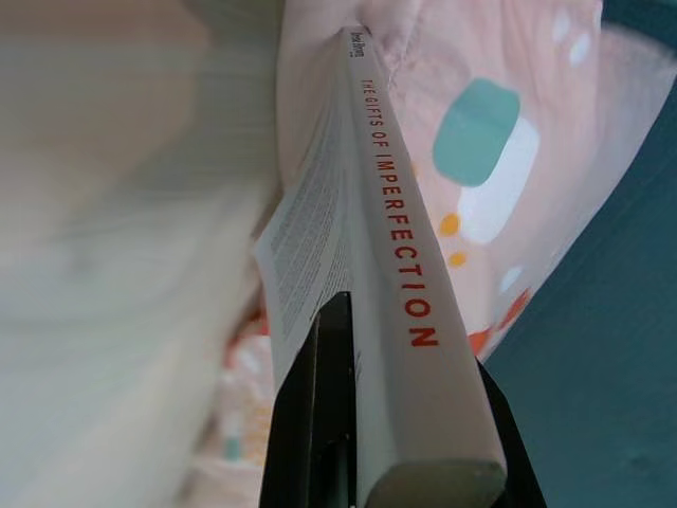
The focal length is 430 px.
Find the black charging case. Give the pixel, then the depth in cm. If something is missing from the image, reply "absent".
absent
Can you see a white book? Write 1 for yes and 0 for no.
1
